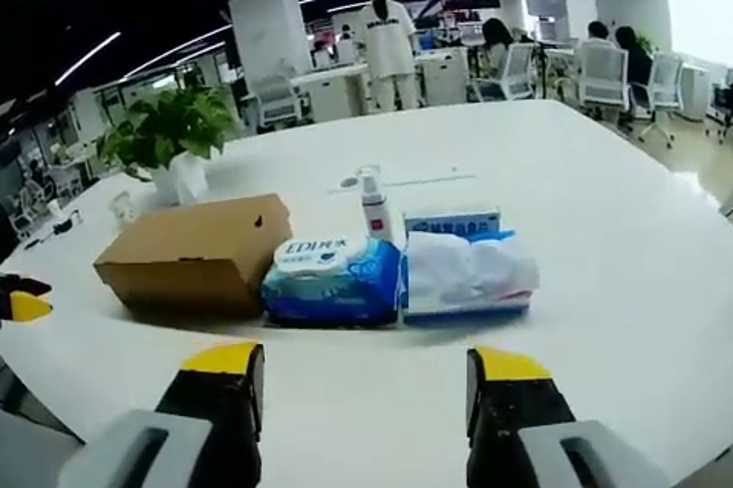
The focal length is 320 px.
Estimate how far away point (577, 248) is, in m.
0.347
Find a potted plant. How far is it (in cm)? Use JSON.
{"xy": [169, 133], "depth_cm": 66.0}
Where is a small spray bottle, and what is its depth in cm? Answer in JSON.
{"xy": [372, 199], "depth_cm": 38.6}
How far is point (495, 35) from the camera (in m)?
2.500
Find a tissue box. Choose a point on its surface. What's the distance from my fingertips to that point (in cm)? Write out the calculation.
Where the fingertips would meet: pixel (391, 331), depth ≈ 12.8 cm
Tissue box: pixel (335, 280), depth ≈ 31.5 cm
Ahead = object depth − fingertip depth = 31.5 − 12.8 = 18.7 cm
Right of the fingertips ≈ -4.0 cm
Down from the fingertips ≈ 2.5 cm
Distance = √(ahead² + right² + down²) = √(18.7² + (-4.0)² + 2.5²) = 19.3 cm
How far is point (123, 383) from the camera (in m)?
0.266
